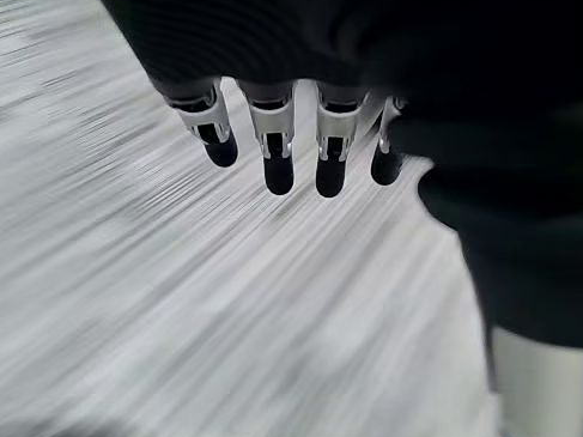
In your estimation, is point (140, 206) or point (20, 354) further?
point (140, 206)

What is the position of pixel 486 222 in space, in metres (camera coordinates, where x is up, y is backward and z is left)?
(-0.001, -0.064, -0.034)

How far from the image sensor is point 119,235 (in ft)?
1.920

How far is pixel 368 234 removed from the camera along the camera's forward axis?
772 millimetres

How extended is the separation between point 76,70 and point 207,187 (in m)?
0.288

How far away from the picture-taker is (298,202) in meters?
0.736

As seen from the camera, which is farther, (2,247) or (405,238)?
(405,238)

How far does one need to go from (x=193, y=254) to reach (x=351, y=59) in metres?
0.580

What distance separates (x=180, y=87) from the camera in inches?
3.60

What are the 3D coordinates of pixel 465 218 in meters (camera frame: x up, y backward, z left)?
(0.000, -0.067, -0.032)

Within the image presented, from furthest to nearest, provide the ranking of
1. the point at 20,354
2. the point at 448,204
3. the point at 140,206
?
the point at 140,206
the point at 20,354
the point at 448,204

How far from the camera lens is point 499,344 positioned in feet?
0.255

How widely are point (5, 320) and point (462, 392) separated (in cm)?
76.0

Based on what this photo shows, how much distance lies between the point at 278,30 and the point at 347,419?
639mm

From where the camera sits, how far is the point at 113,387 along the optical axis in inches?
19.38

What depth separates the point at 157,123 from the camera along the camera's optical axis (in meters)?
0.693

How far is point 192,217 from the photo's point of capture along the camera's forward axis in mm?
643

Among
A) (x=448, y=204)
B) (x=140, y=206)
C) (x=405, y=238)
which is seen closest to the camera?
(x=448, y=204)

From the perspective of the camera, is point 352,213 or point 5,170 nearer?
point 5,170

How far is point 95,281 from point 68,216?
10.7cm

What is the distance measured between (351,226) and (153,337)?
418 millimetres

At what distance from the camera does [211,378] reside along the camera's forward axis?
0.540 m

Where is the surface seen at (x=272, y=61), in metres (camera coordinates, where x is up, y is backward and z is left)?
(0.031, -0.078, 0.004)
